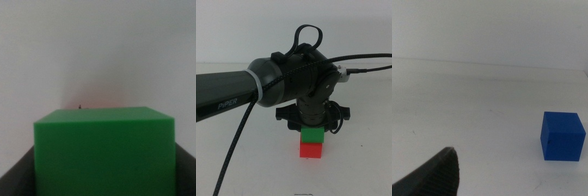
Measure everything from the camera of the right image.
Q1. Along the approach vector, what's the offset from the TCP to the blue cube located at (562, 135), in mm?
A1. 187 millimeters

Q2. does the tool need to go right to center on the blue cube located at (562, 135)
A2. yes

